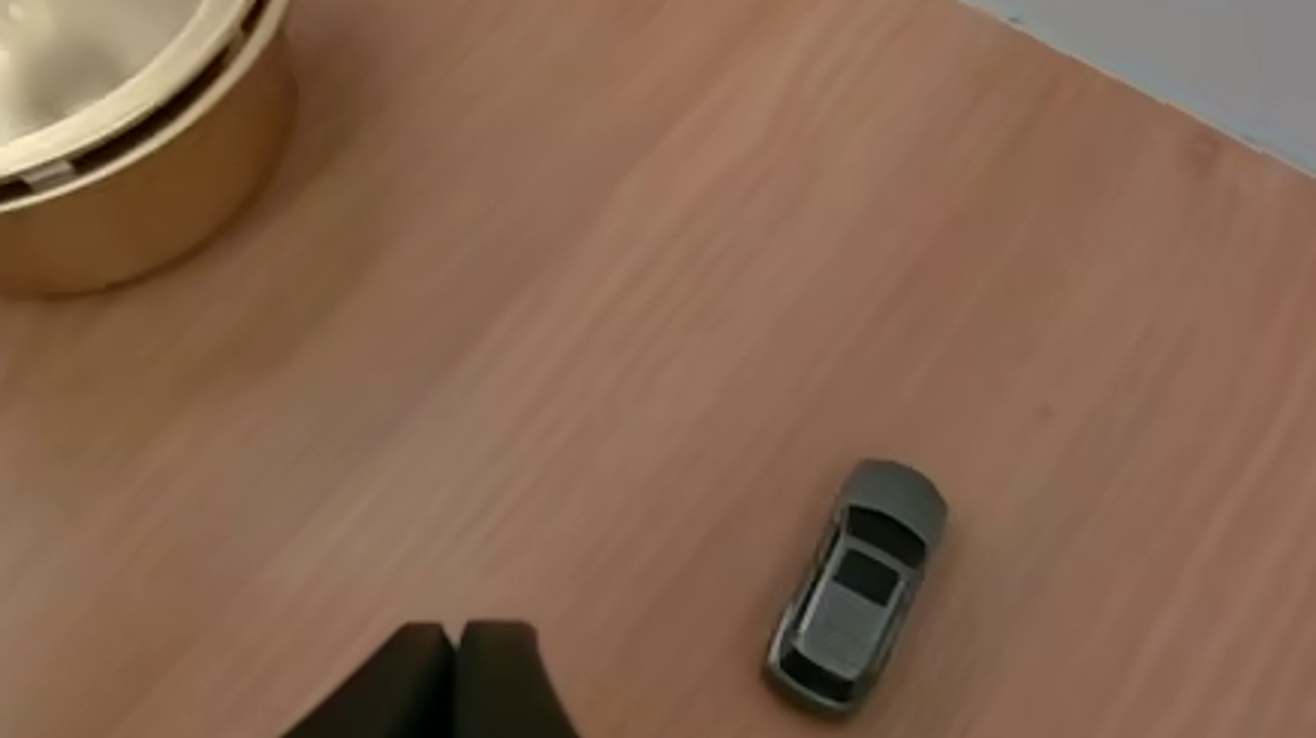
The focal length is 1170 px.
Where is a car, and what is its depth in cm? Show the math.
Location: (838, 628)
Opposite edges: (803, 702), (913, 471)
Apparent span = sqrt((913 - 803)^2 + (702 - 471)^2) = 256 px
True span: about 6.5 cm
Distance from the camera = focal length * true span / apparent span = 1170 * 6.5 / 256 = 29.7 cm
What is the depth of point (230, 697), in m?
0.287
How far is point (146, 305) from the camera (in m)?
0.341
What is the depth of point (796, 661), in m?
0.270
